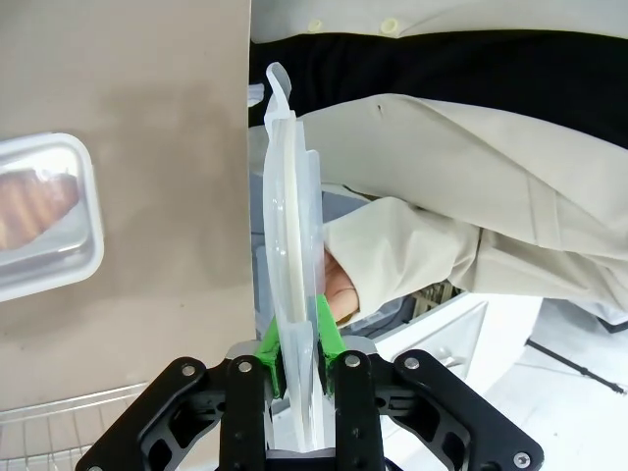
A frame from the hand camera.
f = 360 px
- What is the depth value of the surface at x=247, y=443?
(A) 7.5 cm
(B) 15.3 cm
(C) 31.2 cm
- A
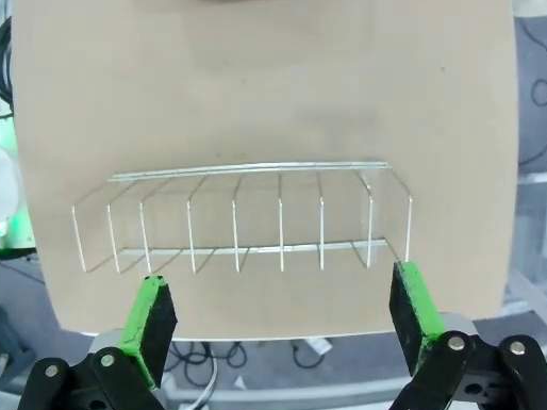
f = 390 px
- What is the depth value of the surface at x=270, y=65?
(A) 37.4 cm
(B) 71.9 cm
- A
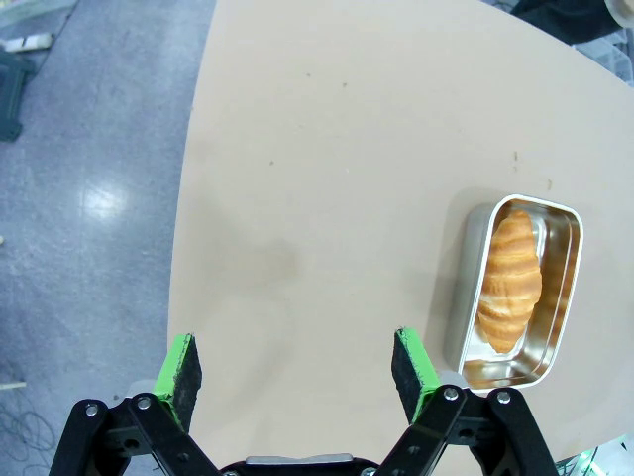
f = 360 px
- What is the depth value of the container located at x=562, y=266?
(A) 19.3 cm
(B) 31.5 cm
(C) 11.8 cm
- B
